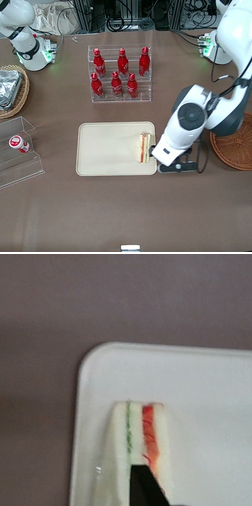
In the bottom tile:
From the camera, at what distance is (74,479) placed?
0.38m

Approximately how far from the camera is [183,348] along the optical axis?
1.249 feet

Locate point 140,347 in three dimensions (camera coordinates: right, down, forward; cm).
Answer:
(1.3, -3.2, 37.2)

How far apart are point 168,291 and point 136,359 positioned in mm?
73

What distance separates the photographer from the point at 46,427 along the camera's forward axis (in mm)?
372

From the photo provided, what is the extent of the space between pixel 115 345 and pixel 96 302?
0.149ft

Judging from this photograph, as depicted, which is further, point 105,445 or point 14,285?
point 105,445

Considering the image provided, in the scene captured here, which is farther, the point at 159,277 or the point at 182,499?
the point at 182,499

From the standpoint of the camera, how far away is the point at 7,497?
0.38 meters

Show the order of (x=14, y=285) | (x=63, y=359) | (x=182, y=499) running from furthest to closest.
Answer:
(x=182, y=499) > (x=63, y=359) > (x=14, y=285)

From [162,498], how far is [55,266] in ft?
0.89

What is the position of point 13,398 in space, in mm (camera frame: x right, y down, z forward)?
(-109, 18, 360)

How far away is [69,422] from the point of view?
0.38m

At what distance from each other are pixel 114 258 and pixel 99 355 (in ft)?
0.30

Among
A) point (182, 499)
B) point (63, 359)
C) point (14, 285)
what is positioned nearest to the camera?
point (14, 285)

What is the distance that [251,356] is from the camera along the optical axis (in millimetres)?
396

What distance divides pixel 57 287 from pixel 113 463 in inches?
6.73

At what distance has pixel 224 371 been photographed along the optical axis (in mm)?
394

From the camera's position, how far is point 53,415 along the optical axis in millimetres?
371

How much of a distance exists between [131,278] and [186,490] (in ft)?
0.73

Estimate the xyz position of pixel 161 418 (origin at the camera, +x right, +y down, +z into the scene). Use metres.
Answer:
(0.033, 0.037, 0.381)

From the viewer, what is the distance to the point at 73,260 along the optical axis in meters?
0.34
